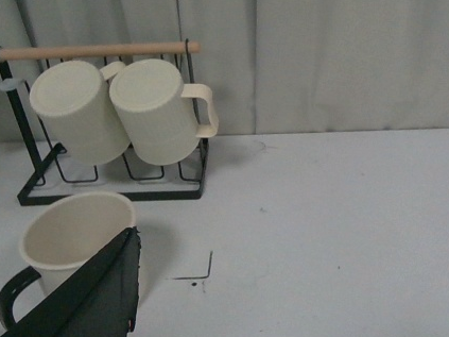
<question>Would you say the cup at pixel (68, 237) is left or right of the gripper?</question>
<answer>Left</answer>
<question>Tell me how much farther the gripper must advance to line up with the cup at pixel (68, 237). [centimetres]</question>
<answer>Around 22.0 centimetres</answer>
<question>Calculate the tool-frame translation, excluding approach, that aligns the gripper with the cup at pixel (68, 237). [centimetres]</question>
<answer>Left: 19.1 centimetres / down: 21.4 centimetres</answer>
